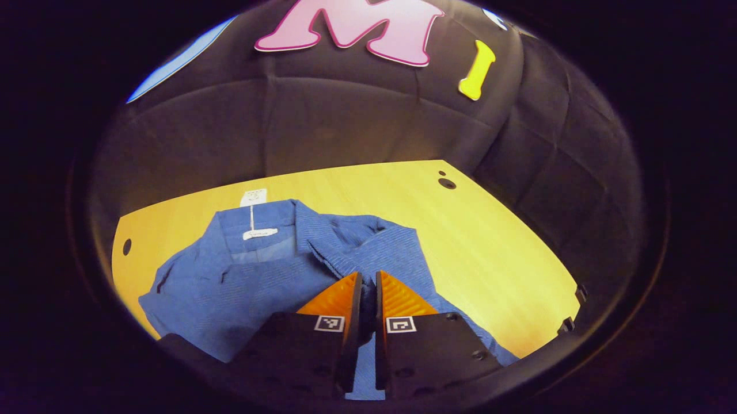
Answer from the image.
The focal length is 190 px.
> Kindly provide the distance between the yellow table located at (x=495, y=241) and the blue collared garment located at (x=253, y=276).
40.3 centimetres
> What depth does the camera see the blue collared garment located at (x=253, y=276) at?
16.0 centimetres
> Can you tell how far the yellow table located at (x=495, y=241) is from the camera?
30.1 centimetres
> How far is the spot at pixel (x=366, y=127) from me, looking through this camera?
36.4 centimetres
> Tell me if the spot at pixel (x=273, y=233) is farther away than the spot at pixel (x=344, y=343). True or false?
true
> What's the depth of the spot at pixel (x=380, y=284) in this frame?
11.3 centimetres
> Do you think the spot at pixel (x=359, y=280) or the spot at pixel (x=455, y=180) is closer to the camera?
the spot at pixel (x=359, y=280)
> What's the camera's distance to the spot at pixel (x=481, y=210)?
38.0 centimetres
